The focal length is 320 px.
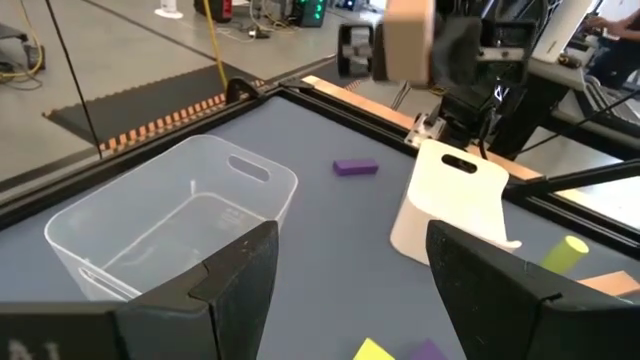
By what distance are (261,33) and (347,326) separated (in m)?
4.208

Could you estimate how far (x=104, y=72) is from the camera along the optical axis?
7.869 feet

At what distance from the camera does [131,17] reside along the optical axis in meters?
3.397

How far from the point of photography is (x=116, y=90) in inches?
88.02

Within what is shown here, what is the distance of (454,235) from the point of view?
9.1 cm

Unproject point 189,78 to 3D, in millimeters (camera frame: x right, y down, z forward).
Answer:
(-1084, -852, 2621)

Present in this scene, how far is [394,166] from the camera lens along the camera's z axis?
1.917ft

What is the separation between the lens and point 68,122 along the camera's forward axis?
1.862 metres

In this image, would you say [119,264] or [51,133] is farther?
[51,133]

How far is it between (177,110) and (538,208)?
2.204 meters

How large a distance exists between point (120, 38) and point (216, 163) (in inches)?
130.58

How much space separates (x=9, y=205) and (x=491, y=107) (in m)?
0.670

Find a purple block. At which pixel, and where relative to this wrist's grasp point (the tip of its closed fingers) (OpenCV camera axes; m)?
(356, 167), offset (0.045, -0.044, 0.416)

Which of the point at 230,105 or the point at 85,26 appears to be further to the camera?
the point at 85,26

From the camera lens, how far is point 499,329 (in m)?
0.069

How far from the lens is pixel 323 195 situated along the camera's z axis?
0.476 meters

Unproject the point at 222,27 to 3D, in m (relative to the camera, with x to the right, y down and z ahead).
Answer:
(-1.196, -1.859, 3.840)

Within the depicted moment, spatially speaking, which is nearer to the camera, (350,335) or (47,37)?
(350,335)
